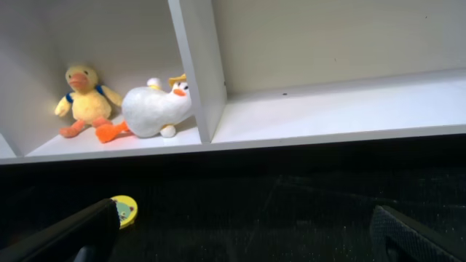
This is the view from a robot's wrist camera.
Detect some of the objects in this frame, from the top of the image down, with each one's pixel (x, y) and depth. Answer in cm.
1. yellow duck plush toy: [89, 104]; 42.5 cm
2. white duck plush toy: [148, 111]; 34.2 cm

